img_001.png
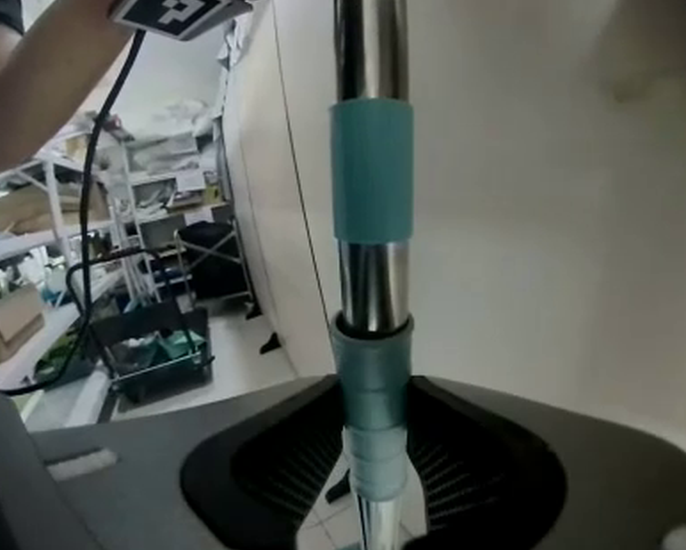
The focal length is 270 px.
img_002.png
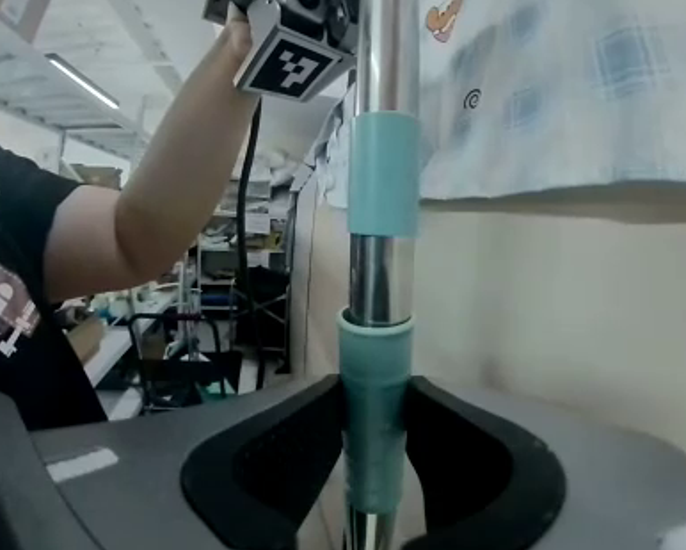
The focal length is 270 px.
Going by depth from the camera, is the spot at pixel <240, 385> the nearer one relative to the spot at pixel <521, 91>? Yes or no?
No.
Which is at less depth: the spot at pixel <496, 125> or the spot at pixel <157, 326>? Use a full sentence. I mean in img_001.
In the depth comparison of the spot at pixel <496, 125> and the spot at pixel <157, 326>, the closer one is the spot at pixel <496, 125>.
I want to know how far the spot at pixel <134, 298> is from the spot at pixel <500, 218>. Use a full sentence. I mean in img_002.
A straight line from the spot at pixel <134, 298> to the spot at pixel <500, 218> would be 2.0 m long.
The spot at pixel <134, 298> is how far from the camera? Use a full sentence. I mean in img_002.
The photo places the spot at pixel <134, 298> at a depth of 1.5 m.
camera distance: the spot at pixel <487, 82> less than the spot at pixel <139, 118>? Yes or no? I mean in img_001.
Yes.
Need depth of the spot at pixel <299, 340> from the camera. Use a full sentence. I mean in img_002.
The spot at pixel <299, 340> has a depth from the camera of 1.7 m.
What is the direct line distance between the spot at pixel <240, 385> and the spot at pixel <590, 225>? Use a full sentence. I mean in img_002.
The vector from the spot at pixel <240, 385> to the spot at pixel <590, 225> has a length of 2.5 m.
